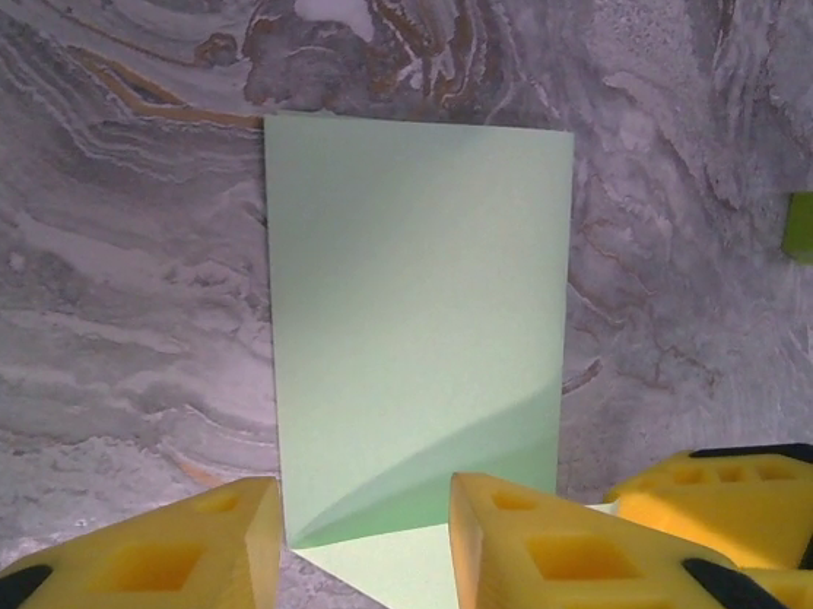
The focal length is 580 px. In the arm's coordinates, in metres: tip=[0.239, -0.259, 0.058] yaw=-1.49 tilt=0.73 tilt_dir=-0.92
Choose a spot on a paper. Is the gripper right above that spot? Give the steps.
Paper: at (419, 237)
Where the gripper would land: (242, 433)
Offset right in the image ≈ 0.052 m
Offset up in the image ≈ 0.044 m
Image right, in the arm's axes = (cos(yaw), sin(yaw)) = (cos(-1.49), sin(-1.49)) = (0.081, -0.997)
Image up, in the arm's axes = (-sin(yaw), cos(yaw)) = (0.997, 0.081)
Move = offset right × image right + offset up × image up = 0.052 × (0.081, -0.997) + 0.044 × (0.997, 0.081) = (0.048, -0.048) m
Goal = tip + move = (0.239, -0.259) + (0.048, -0.048) = (0.287, -0.307) m
Length of the move = √(0.048² + (-0.048)²) = 0.068 m
Lined up (within 0.02 m)? 0.068 ≥ 0.02, so no
